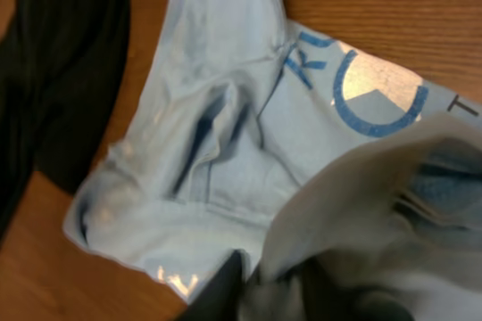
In this wrist-cam shot, is the black garment at pixel <57, 59> on the left or the right side of the fingers? Answer: Left!
Quick check: fingertips to the black garment at pixel <57, 59>, along the approach axis, how far (cm)? A rough figure will do. Answer: 29 cm ahead.
How far does the cloth at pixel <266, 98> lie from the point of view of this shot (cm)? A rough figure will do. Answer: 20 cm.
How should the TCP move vertically in its camera image, up or down, to point straight at the black garment at pixel <57, 59>? Answer: Go up.
Looking through the wrist camera, do I go up or down to face the cloth at pixel <266, 98> head-on? Answer: Looks like up.
